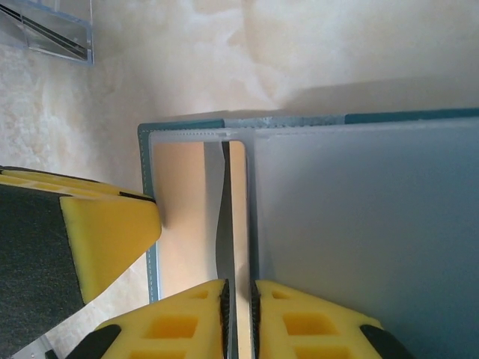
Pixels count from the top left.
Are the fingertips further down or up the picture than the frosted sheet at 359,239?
down

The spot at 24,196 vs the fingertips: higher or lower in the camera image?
higher

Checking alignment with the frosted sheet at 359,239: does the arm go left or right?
right

